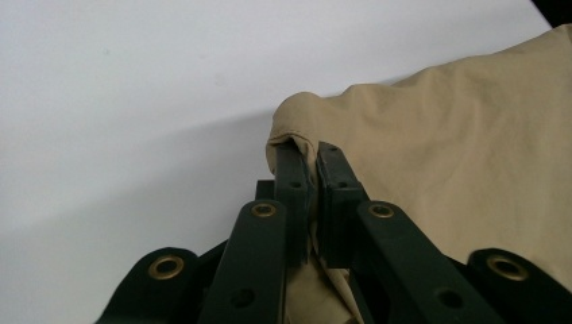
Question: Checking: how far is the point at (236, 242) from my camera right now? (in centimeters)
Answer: ~6.2 cm

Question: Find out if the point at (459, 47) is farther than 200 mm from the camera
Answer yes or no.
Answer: yes

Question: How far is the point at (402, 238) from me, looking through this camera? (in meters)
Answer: ~0.064 m

